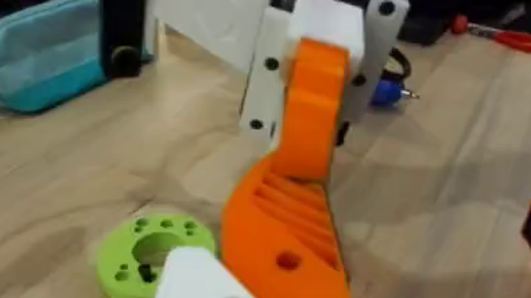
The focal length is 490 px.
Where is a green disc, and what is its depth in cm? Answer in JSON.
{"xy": [140, 242], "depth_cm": 38.0}
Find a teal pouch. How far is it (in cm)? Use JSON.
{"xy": [33, 58], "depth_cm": 55.0}
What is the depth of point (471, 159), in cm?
54.1
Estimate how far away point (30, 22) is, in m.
0.54
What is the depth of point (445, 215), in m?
0.46
